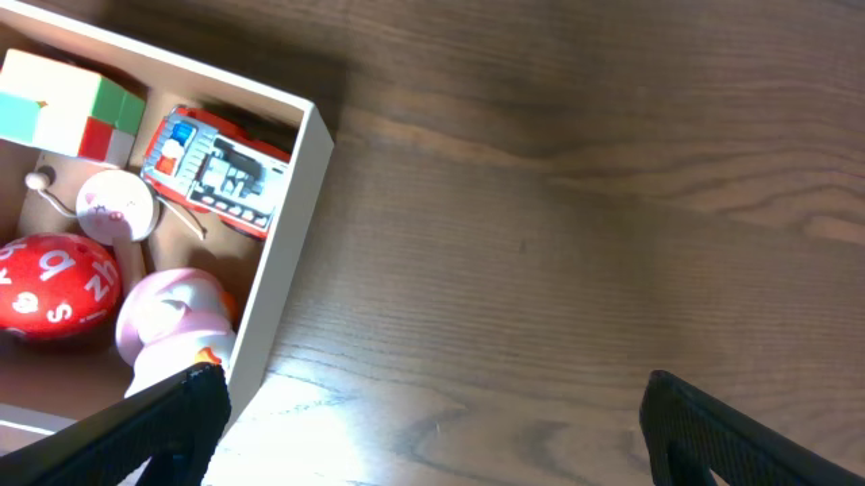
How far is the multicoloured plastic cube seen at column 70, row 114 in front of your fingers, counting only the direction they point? ~17.8 cm
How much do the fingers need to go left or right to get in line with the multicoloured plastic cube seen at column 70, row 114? 20.2 cm to the left
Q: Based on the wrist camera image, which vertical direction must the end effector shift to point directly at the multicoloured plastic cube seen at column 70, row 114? up
